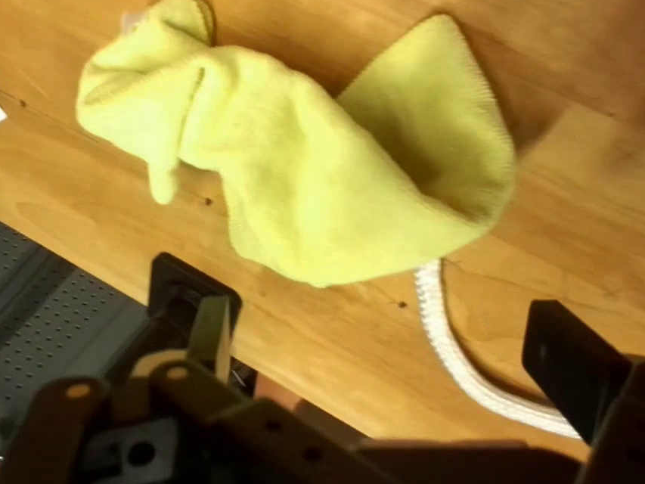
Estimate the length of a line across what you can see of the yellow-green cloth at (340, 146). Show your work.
Real size ~ 19.4 cm
Edge pixels: (79, 121), (513, 163)
Size in pixels = sqrt((513 - 79)**2 + (163 - 121)**2) = 436 px
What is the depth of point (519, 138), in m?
0.24
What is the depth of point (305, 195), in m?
0.23
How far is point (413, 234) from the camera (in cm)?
21.3
